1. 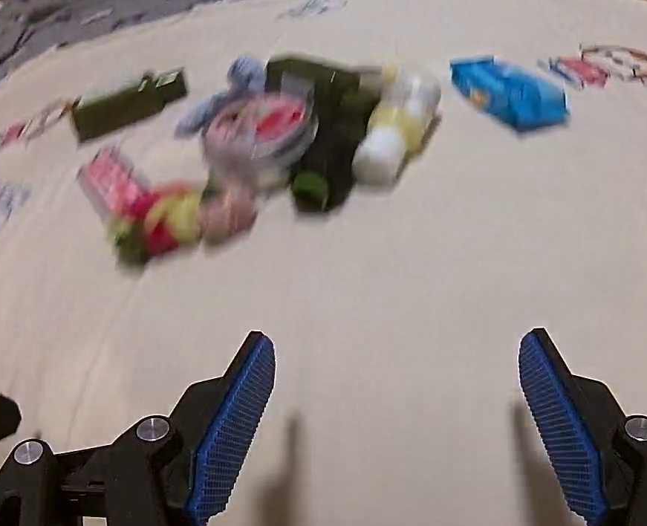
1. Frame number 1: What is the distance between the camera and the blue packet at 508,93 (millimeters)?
248
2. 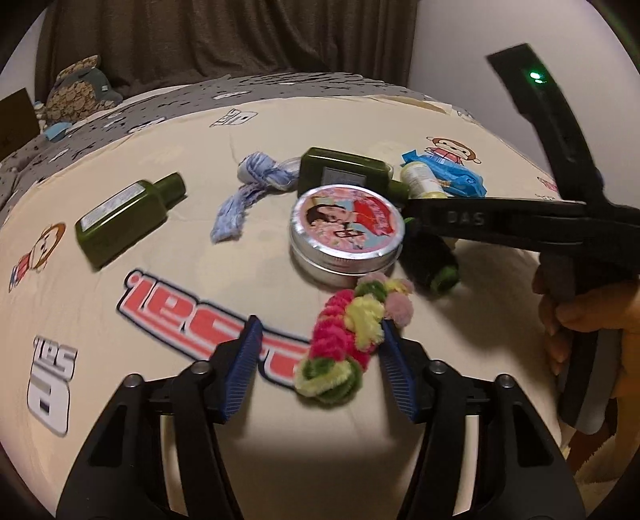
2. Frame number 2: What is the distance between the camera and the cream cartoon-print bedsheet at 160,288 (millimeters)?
126
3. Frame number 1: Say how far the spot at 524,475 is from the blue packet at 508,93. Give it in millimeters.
218
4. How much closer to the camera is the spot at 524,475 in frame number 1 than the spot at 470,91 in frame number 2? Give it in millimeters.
932
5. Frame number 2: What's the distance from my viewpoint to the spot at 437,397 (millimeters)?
62
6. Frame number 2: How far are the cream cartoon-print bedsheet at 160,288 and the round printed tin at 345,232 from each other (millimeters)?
115
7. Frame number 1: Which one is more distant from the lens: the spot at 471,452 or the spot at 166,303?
spot at 166,303
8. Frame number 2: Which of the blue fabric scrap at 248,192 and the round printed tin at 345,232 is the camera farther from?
blue fabric scrap
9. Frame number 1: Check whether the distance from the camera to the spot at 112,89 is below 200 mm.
no
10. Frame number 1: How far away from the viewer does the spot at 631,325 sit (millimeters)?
144
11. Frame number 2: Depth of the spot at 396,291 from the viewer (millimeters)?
117
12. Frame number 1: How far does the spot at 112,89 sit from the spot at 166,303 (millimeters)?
238
